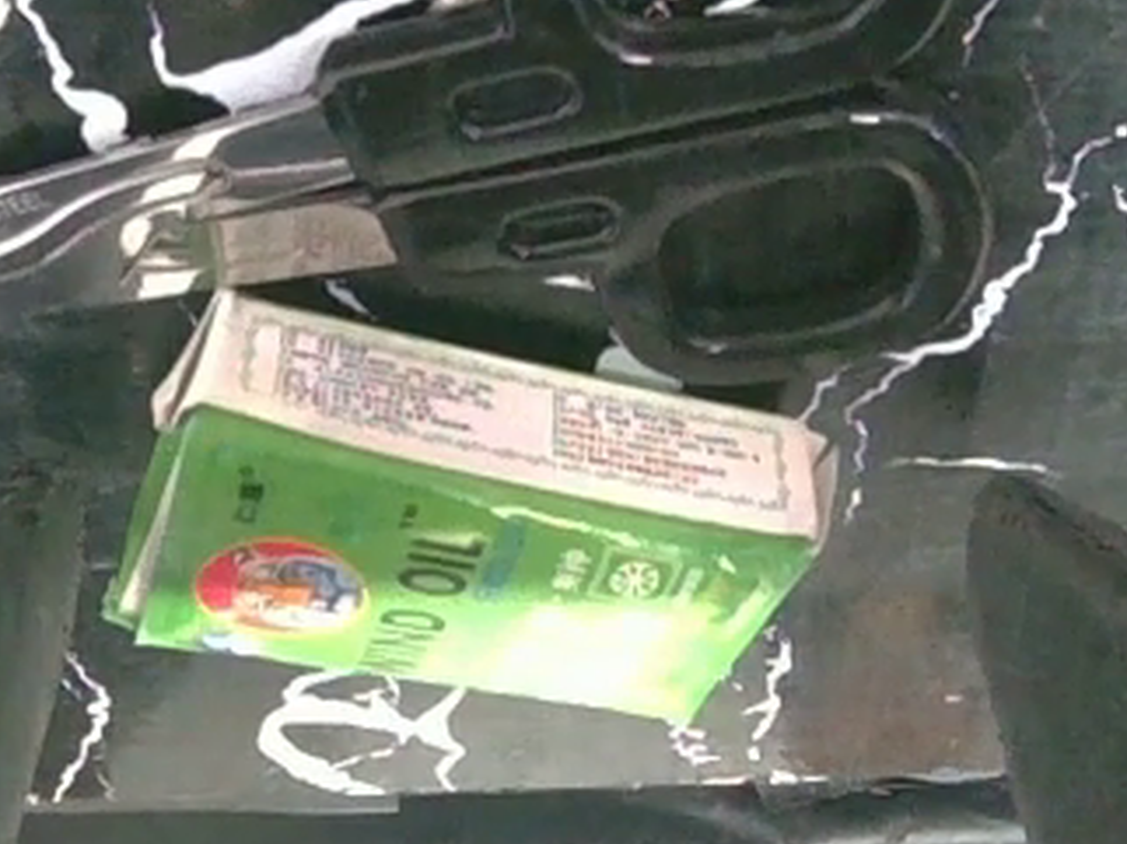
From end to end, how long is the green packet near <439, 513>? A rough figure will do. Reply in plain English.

The longest measurement of the green packet near <439, 513> is around 6cm.

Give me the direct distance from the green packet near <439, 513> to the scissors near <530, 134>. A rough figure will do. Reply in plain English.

From the green packet near <439, 513> to the scissors near <530, 134> it is 3cm.

